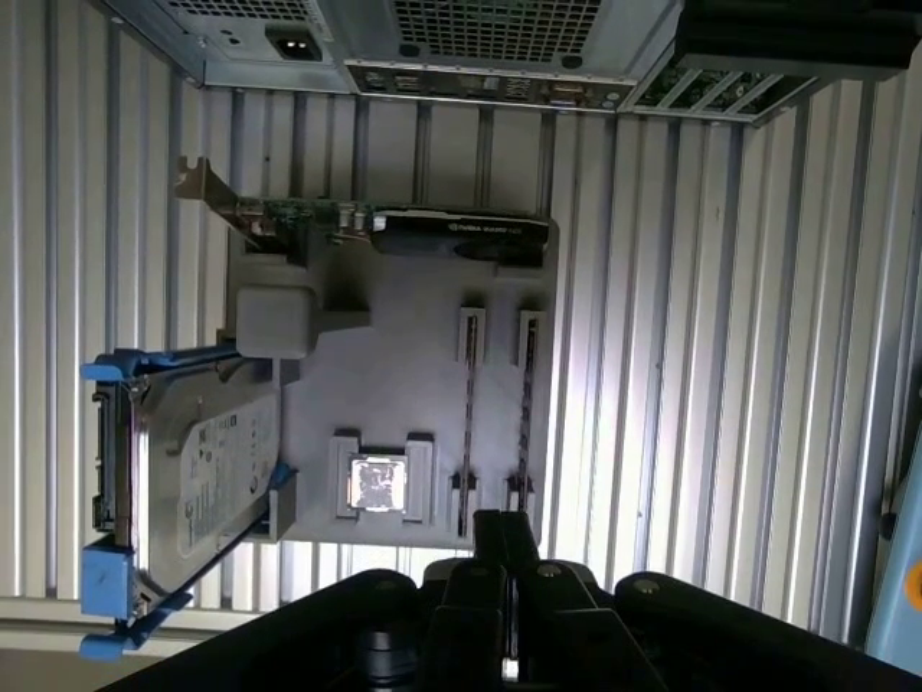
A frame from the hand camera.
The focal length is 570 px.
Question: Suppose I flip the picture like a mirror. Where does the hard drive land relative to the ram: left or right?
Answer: Right

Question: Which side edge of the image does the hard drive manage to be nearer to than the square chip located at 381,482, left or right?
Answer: Left

